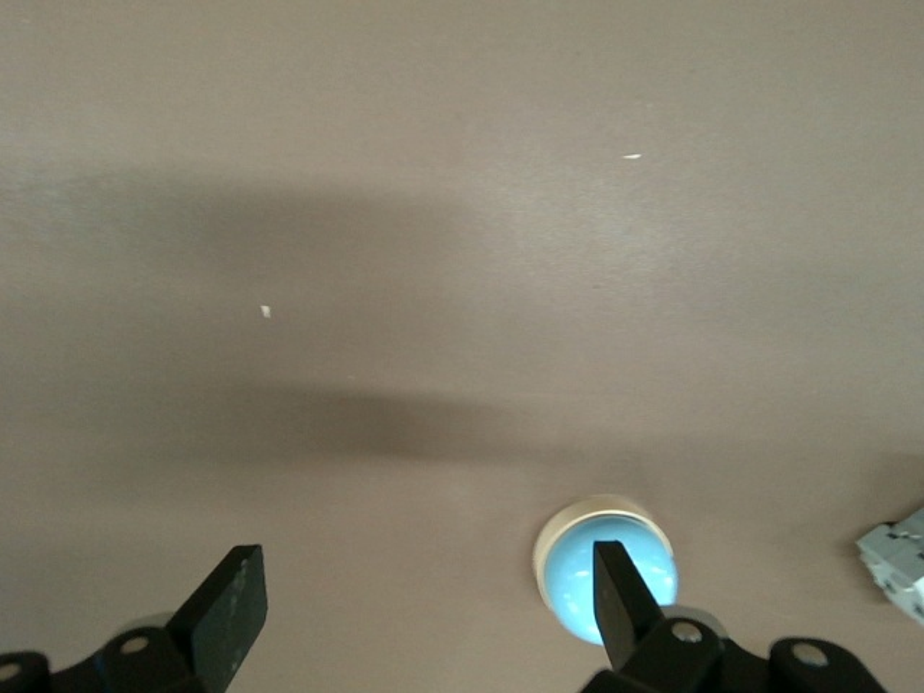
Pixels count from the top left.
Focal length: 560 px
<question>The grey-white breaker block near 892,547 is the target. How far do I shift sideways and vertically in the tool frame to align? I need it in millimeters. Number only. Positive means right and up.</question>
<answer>[211, -44]</answer>
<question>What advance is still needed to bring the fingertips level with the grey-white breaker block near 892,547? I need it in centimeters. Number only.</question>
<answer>8.8</answer>
